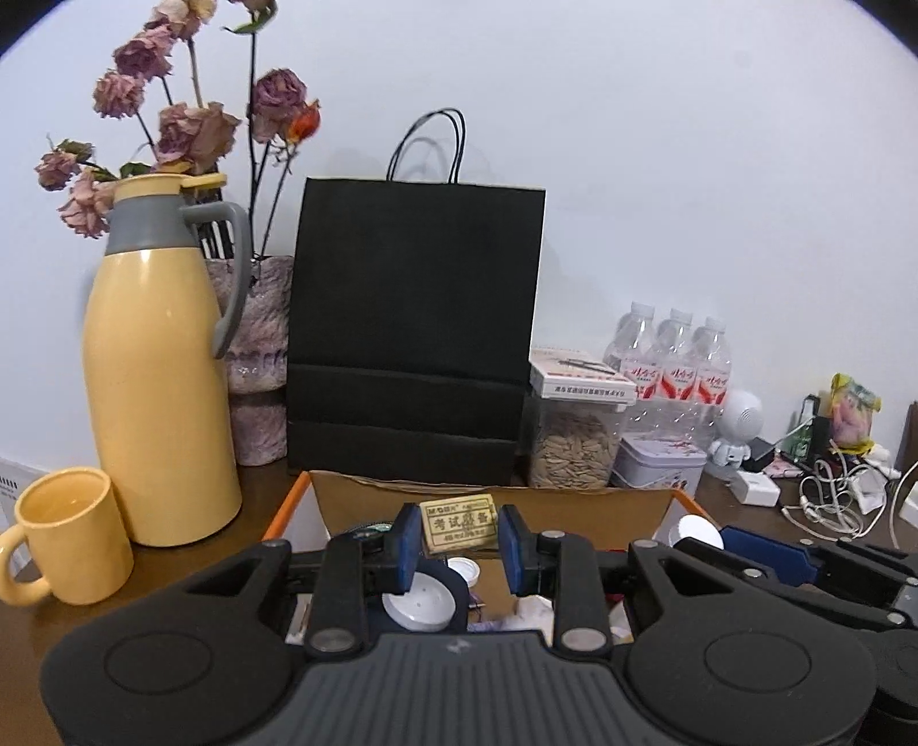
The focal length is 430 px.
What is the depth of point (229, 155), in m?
0.433
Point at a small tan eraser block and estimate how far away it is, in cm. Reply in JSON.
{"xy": [458, 527], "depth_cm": 15.1}
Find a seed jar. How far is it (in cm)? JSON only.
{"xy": [574, 442], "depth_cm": 45.4}
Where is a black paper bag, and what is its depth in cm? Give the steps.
Location: (413, 333)
Opposite edges: (288, 320), (531, 341)
Span in the image = √((531 - 288)² + (341 - 320)²) = 244 px
Actual span ≈ 25.1 cm
Distance from the camera = focal length × actual span / span in the image = 430 × 25.1 / 244 = 44.2 cm
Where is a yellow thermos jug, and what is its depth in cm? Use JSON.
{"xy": [155, 373], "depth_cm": 26.4}
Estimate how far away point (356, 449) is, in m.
0.454
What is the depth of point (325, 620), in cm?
6.5
